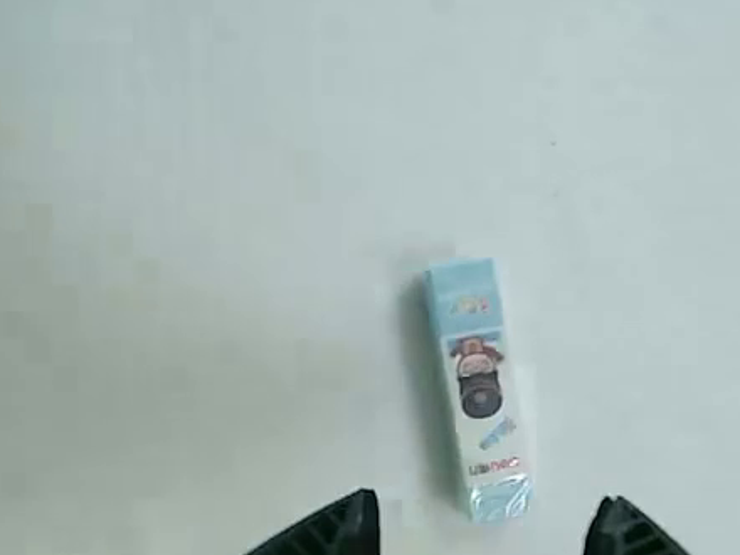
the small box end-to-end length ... 0.067 metres
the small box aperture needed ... 0.017 metres
